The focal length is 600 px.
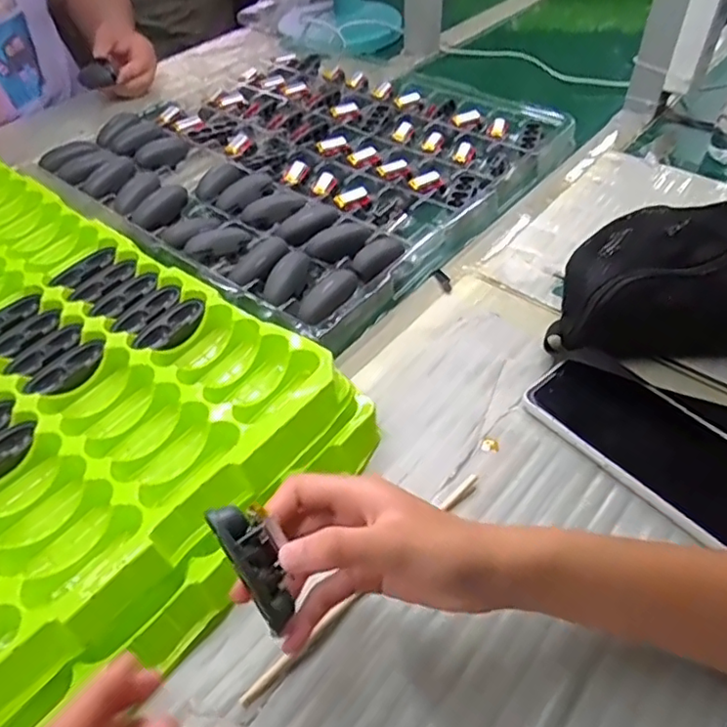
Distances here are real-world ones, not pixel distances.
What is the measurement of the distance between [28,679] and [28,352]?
0.837 feet

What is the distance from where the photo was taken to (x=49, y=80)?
83.7 cm

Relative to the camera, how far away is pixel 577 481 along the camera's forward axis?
40.6 cm

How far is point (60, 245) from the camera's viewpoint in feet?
1.856

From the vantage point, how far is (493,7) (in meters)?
1.196

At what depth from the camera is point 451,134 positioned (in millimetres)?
701

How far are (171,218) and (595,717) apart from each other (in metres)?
0.540

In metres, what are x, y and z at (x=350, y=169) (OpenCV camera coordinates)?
(-0.014, -0.208, 0.649)

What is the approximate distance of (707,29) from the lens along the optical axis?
64.4 cm

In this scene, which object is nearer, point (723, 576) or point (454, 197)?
point (723, 576)

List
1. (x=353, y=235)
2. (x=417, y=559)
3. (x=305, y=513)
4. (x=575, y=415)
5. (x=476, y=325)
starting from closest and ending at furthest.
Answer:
(x=417, y=559), (x=305, y=513), (x=575, y=415), (x=476, y=325), (x=353, y=235)

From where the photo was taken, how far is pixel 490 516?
0.392m

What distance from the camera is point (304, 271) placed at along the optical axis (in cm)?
53.7

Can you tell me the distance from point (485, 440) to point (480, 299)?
0.151 m

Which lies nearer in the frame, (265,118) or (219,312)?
(219,312)

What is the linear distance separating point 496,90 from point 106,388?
30.12 inches

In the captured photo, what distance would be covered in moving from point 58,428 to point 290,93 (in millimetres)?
542

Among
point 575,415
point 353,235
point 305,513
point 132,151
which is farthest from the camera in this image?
point 132,151

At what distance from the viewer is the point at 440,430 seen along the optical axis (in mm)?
435

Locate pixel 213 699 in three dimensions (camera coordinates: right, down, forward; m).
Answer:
(-0.081, 0.181, 0.326)

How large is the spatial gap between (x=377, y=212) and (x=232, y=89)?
33.6 cm

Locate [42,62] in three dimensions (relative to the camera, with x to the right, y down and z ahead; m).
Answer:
(-0.437, -0.410, 0.822)

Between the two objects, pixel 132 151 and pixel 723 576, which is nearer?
pixel 723 576
